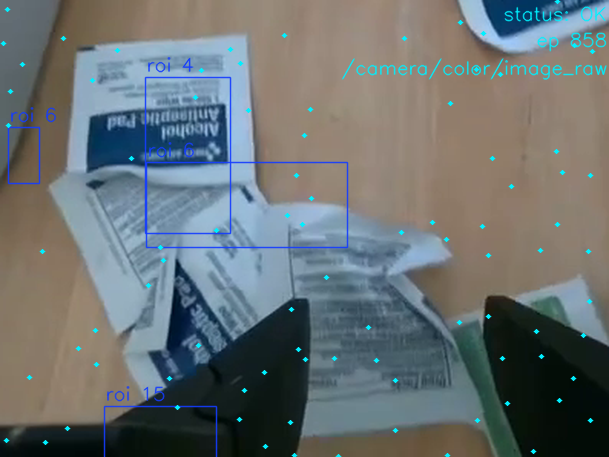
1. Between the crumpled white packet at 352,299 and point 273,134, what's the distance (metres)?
0.053
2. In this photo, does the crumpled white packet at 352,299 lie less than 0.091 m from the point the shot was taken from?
No
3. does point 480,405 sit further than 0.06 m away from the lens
Yes
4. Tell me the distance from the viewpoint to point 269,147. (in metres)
0.138
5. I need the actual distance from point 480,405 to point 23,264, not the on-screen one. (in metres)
0.125
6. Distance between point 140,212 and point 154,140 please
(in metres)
0.020
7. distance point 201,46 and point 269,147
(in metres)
0.039
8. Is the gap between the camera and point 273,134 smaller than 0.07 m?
No
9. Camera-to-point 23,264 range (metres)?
0.142
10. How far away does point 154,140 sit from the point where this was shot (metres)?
0.140
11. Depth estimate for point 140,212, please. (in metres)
0.137
